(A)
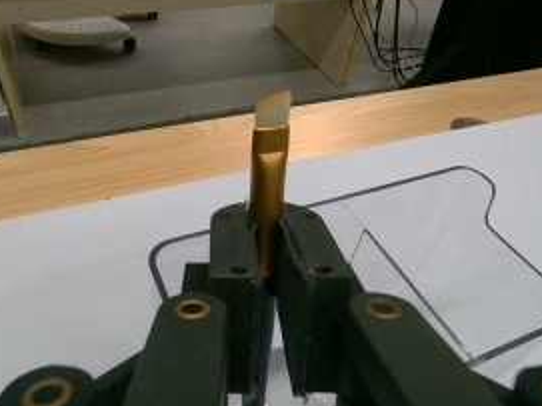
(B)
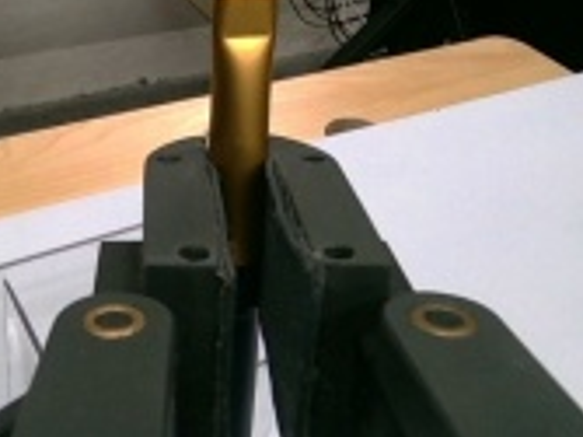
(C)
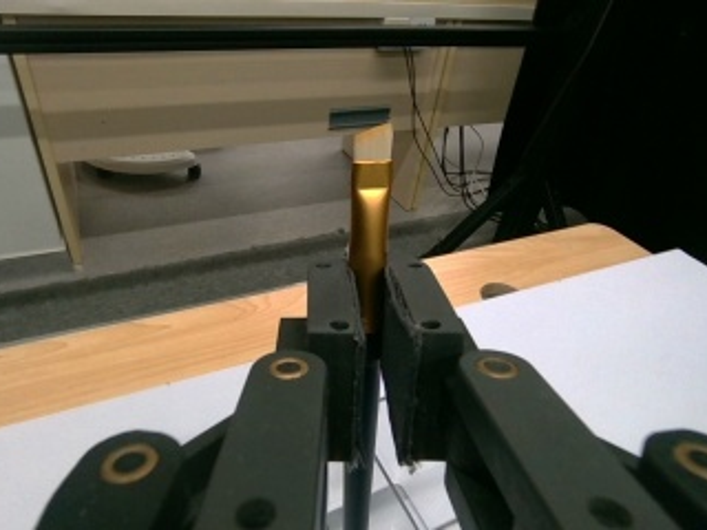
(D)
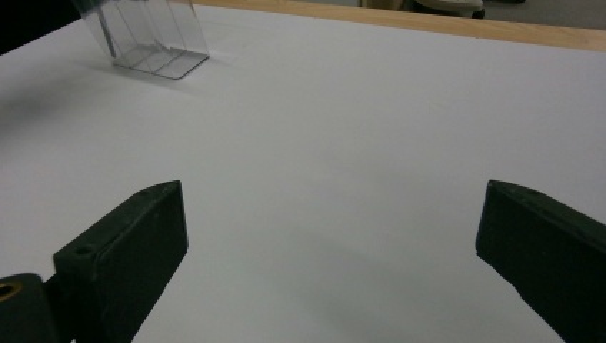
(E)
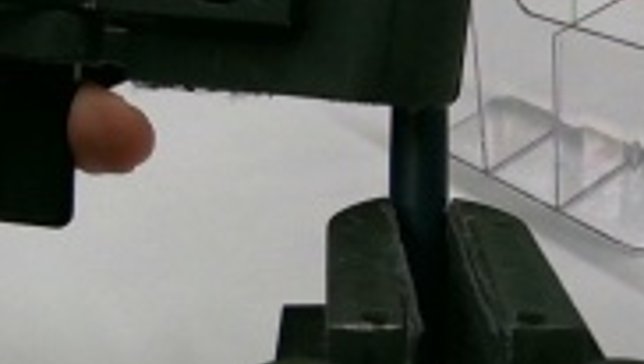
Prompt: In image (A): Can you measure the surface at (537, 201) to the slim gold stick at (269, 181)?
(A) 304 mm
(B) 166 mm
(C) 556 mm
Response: (A) 304 mm

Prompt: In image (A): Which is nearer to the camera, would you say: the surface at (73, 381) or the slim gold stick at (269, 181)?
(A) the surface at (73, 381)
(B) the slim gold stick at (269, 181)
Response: (A) the surface at (73, 381)

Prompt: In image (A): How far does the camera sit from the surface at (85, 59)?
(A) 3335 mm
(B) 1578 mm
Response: (B) 1578 mm

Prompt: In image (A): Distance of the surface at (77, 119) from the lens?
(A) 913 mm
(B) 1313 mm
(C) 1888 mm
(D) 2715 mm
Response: (B) 1313 mm

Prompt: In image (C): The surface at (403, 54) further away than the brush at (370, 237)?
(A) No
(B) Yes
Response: (B) Yes

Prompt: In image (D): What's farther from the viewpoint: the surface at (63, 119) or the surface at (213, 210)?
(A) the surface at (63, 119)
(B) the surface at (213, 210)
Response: (A) the surface at (63, 119)

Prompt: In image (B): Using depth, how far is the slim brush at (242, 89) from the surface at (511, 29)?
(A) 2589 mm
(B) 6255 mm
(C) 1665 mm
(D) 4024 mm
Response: (C) 1665 mm

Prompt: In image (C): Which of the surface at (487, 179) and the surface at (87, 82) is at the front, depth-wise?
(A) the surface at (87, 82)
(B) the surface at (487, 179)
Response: (A) the surface at (87, 82)

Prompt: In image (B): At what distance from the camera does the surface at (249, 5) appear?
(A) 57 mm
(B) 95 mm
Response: (B) 95 mm

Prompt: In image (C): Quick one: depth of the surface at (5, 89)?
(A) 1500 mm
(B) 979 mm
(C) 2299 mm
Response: (B) 979 mm

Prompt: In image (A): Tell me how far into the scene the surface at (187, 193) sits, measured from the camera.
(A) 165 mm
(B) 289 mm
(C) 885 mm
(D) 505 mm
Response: (B) 289 mm

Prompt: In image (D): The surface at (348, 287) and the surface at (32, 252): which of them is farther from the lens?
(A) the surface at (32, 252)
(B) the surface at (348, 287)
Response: (A) the surface at (32, 252)

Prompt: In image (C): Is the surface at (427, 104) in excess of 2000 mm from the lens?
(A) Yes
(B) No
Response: (B) No

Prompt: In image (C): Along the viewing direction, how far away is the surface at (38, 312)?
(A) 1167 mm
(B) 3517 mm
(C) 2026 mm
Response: (A) 1167 mm

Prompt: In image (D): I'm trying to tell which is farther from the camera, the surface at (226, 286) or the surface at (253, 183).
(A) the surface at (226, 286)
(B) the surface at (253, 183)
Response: (B) the surface at (253, 183)

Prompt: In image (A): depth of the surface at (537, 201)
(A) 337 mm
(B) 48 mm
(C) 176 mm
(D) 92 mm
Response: (A) 337 mm

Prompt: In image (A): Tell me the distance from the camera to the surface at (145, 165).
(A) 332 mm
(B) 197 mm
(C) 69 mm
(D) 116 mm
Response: (A) 332 mm

